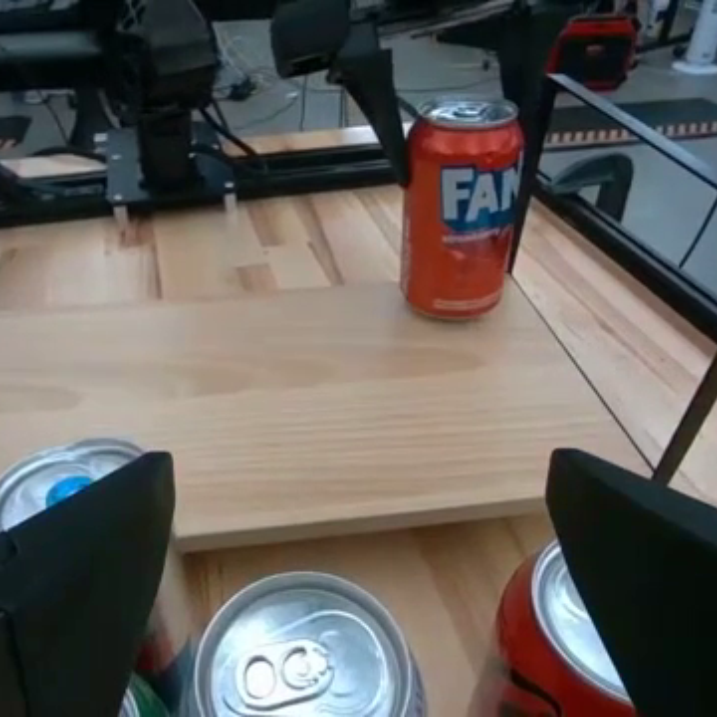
Which is safer from a crop that removes the top part of the photo, the cola can @ (58, 471) or the red can @ (548, 678)?
[A] the cola can
[B] the red can
B
From the camera's view, which of the two is not the rightmost: the cola can @ (58, 471) or the red can @ (548, 678)?
[A] the cola can
[B] the red can
A
Suppose the picture is spun 180°: on which side of the cola can @ (58, 471) does the red can @ (548, 678) land, left or right?
[A] left
[B] right
A
Reading the picture downward from its upper edge, which comes last, the red can @ (548, 678) or the cola can @ (58, 471)?
[A] the red can
[B] the cola can
A
